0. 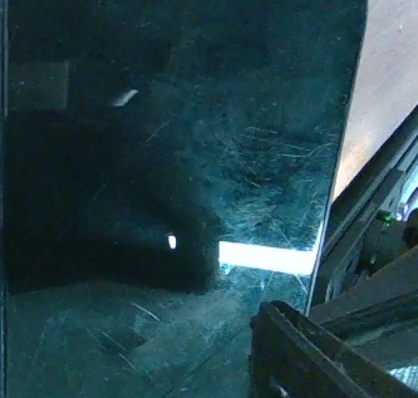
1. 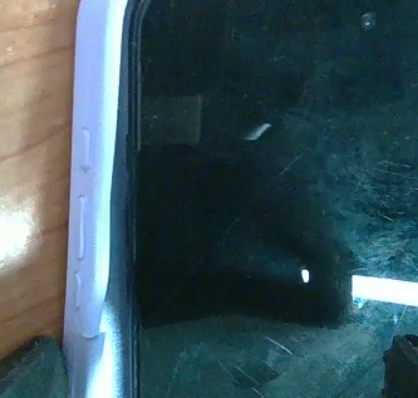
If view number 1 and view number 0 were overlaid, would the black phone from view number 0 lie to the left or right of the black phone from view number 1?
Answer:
left
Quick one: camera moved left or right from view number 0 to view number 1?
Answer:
left
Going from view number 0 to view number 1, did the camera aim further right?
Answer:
no
